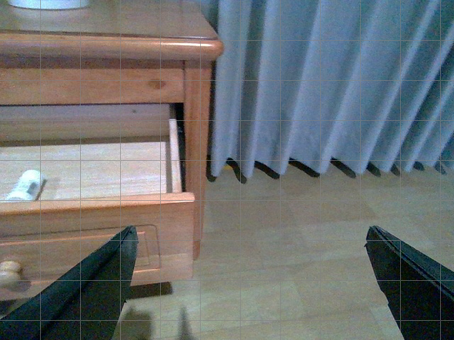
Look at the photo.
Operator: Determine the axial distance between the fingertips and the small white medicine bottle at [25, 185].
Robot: 24.6cm
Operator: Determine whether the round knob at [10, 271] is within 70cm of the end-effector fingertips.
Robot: yes
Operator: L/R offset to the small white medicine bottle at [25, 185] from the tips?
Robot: 28.5cm to the left
